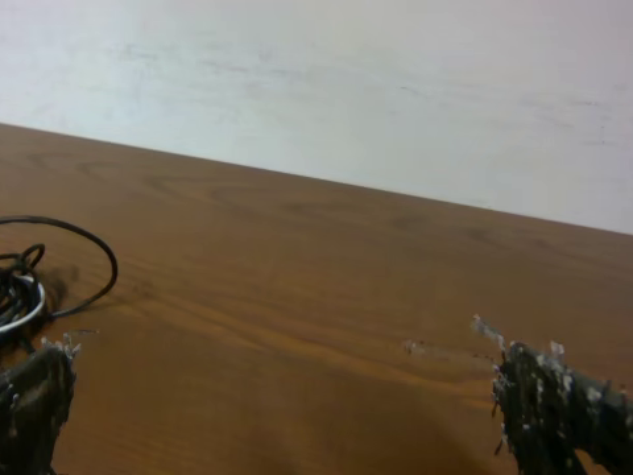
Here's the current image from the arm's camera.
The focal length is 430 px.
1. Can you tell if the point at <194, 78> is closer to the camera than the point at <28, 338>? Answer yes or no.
no
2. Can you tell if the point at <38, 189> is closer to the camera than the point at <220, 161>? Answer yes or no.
yes
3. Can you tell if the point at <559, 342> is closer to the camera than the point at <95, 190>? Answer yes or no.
yes
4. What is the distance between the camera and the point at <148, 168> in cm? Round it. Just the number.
59
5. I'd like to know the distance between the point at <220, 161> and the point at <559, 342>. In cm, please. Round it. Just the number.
49
